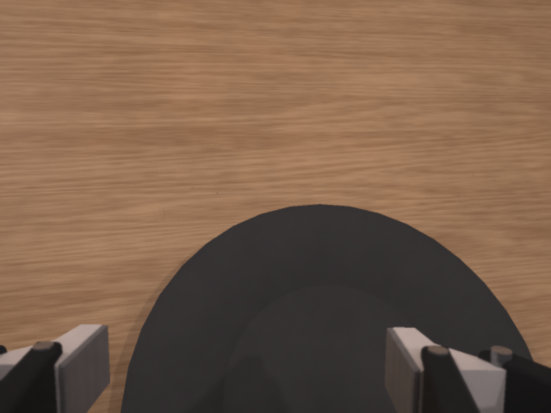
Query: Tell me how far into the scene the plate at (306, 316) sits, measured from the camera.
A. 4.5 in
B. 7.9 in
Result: B. 7.9 in
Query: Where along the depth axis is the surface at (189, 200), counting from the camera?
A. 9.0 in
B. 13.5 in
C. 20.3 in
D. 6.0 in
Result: A. 9.0 in
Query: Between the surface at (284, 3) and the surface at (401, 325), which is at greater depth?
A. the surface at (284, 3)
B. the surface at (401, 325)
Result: A. the surface at (284, 3)
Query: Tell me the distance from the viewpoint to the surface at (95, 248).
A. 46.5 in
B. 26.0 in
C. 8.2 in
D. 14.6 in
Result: C. 8.2 in
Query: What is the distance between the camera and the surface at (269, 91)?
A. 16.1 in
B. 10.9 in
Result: B. 10.9 in
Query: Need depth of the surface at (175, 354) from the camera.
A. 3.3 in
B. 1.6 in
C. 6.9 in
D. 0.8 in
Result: C. 6.9 in
